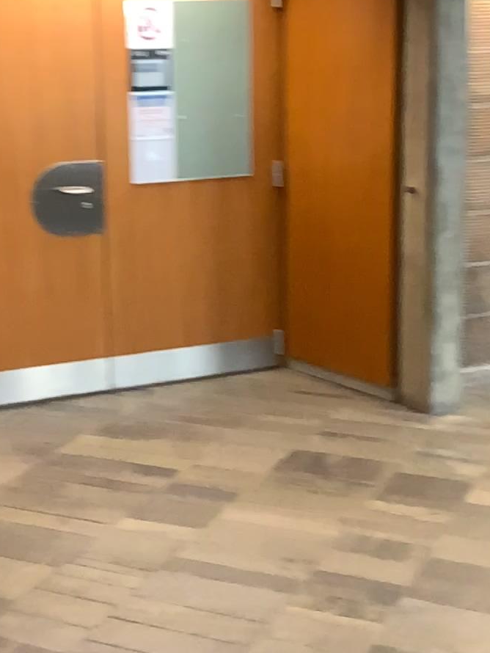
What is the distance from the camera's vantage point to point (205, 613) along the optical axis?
3.48 meters

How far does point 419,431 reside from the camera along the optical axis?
5.08 meters

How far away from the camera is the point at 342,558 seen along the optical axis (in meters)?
3.84

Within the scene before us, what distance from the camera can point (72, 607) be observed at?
3.51 meters

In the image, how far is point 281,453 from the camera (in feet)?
15.8
